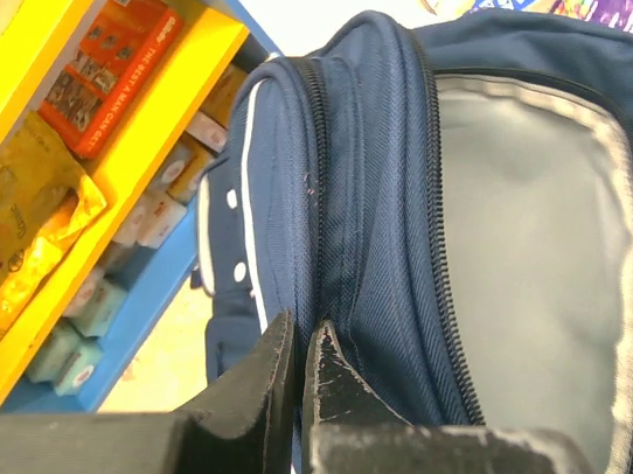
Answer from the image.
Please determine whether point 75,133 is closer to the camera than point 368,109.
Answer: No.
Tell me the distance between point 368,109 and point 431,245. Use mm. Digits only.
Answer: 51
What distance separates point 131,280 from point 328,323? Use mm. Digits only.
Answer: 526
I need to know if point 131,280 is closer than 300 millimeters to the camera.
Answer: No.
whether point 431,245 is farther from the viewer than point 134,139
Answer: No.
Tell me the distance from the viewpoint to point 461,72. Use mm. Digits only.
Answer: 226
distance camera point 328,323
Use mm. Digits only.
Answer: 138
